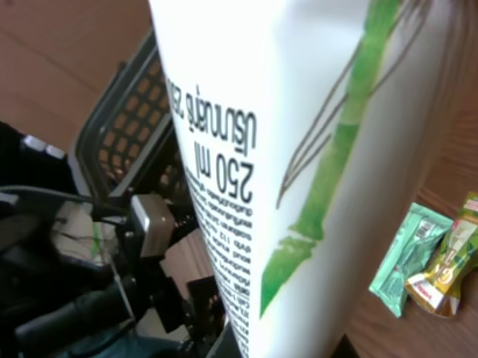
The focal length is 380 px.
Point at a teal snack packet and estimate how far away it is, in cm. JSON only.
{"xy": [423, 227], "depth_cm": 44.3}
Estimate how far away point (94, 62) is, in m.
0.759
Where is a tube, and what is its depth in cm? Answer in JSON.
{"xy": [318, 66], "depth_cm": 4.9}
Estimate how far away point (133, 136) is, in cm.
69.6
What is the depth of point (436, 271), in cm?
38.4
